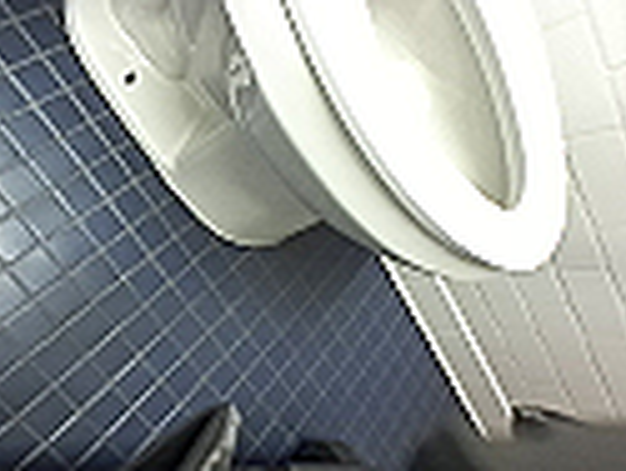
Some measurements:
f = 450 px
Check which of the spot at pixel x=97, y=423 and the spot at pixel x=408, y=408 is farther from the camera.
the spot at pixel x=408, y=408
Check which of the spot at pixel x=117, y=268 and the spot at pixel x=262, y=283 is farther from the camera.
the spot at pixel x=262, y=283
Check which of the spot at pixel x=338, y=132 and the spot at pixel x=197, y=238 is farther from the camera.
the spot at pixel x=197, y=238
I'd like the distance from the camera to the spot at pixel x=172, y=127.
~66.4 cm
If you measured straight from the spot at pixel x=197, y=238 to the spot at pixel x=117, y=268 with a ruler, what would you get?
~13.4 cm
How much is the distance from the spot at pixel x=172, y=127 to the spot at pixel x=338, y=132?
~36.0 cm
